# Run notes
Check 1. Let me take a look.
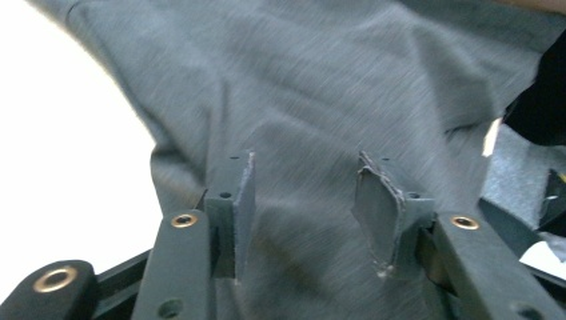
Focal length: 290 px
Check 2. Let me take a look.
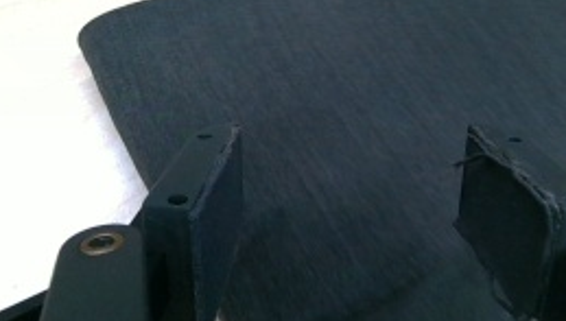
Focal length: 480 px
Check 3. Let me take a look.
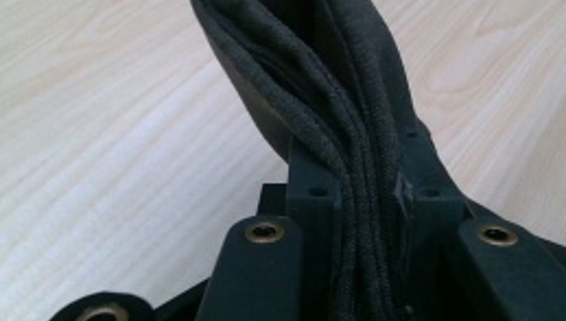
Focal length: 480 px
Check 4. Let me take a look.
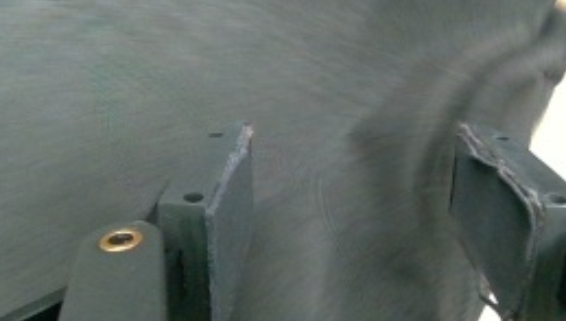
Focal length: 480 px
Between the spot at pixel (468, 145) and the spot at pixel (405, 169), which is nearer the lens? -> spot at pixel (468, 145)
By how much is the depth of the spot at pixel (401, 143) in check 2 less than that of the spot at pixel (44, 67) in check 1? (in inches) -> 1.4
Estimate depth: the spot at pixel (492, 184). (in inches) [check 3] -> 9.9
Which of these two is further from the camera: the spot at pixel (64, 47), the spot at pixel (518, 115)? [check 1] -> spot at pixel (518, 115)
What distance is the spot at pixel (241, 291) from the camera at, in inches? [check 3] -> 2.4
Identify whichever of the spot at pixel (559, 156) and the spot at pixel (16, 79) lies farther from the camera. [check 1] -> spot at pixel (559, 156)
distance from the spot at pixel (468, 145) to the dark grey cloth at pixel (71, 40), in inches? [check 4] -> 6.2
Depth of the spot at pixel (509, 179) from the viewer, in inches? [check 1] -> 45.6
